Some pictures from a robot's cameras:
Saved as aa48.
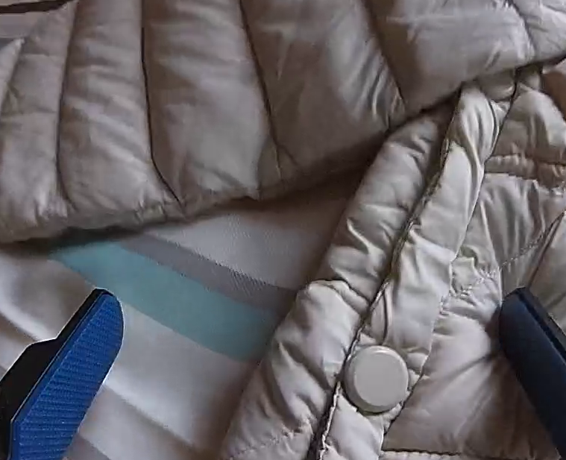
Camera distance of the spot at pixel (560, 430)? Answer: It's about 7 centimetres away.
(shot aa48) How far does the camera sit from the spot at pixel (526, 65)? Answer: Close to 12 centimetres.
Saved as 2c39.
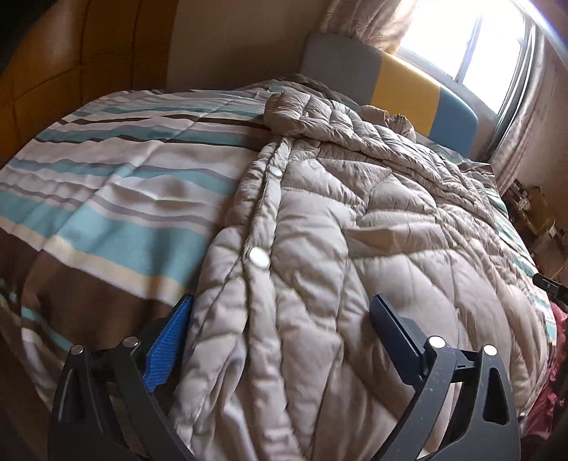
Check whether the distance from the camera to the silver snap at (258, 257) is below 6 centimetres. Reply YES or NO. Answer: NO
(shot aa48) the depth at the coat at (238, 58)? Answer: Approximately 15 centimetres.
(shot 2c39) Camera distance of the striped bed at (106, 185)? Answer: 17 centimetres from the camera.
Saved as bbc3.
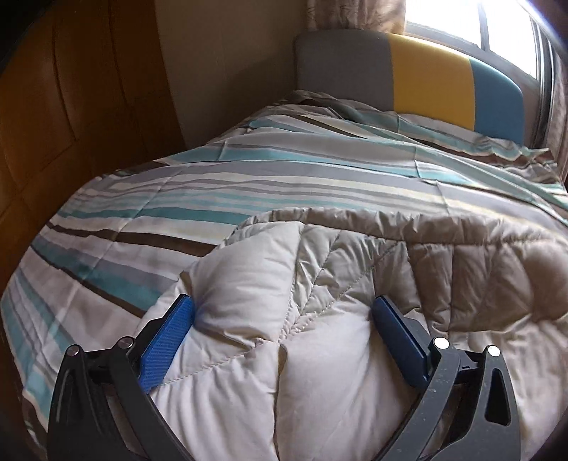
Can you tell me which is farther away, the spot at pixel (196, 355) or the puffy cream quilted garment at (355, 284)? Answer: I'd go with the puffy cream quilted garment at (355, 284).
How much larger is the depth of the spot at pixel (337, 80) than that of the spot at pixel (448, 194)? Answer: Estimated 40 centimetres.
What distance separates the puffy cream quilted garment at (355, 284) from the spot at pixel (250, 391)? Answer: 8 centimetres or so.
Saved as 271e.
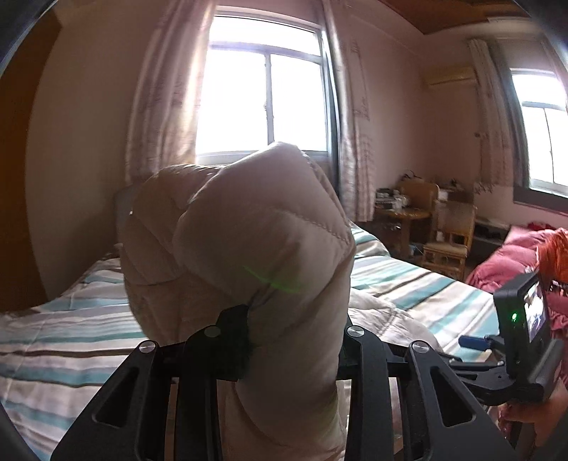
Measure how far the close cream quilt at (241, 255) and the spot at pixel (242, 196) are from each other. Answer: Close to 2 centimetres.
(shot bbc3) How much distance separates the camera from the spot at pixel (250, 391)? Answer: Maybe 7 centimetres.
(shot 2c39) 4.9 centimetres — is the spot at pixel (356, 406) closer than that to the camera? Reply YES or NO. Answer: NO
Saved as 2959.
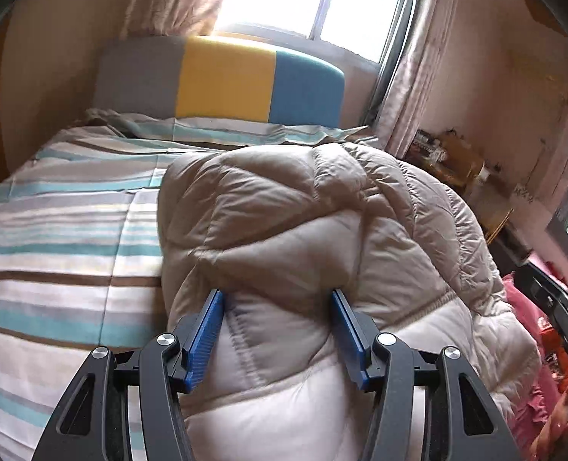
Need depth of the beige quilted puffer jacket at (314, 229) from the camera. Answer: Its depth is about 12 centimetres.
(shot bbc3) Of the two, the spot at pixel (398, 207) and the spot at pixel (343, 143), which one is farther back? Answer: The spot at pixel (343, 143) is the more distant one.
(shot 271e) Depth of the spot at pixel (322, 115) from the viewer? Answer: The depth is 161 centimetres.
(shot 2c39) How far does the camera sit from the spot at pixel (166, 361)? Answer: I'd estimate 7 centimetres.
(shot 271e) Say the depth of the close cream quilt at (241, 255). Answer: The close cream quilt at (241, 255) sits about 8 centimetres away.
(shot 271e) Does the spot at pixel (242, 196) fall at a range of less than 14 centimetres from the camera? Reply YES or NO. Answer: YES
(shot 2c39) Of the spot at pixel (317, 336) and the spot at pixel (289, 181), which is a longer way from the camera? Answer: That would be the spot at pixel (289, 181).
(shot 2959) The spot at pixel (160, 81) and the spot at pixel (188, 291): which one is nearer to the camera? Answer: That's the spot at pixel (188, 291).
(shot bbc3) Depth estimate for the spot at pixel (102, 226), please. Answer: The spot at pixel (102, 226) sits about 27 centimetres away.
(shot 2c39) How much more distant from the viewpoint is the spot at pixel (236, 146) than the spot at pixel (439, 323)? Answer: The gap is 15 centimetres.
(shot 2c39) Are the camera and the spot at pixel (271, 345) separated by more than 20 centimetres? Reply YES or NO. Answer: NO
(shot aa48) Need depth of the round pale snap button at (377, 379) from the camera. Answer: Maybe 8 centimetres.
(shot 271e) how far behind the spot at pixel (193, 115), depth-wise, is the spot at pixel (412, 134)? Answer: That's about 103 centimetres.
